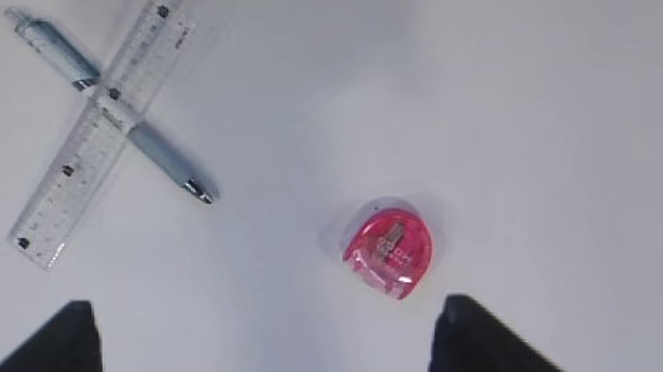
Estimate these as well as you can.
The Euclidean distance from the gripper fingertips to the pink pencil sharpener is 9 inches.
